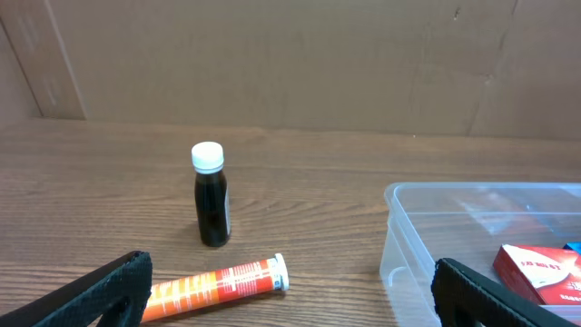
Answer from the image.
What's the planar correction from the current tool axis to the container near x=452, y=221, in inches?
6.1 in to the right; 4.0 in down.
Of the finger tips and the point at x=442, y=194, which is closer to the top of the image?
The point at x=442, y=194.
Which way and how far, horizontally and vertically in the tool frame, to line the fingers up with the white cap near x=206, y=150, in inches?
3.3 in to the left; 1.6 in down.
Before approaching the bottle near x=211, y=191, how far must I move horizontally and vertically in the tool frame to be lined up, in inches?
3.1 in to the left; 3.1 in down.
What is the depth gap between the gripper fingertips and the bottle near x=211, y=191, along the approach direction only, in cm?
17.9 cm.
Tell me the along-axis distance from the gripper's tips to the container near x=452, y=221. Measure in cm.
16.0 cm.
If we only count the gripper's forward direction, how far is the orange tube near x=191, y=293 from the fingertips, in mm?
103 mm.
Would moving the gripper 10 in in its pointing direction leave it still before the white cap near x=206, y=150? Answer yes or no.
No.
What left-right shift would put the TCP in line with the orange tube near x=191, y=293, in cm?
8.5 cm to the left.
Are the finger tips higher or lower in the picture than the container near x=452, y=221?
Lower.
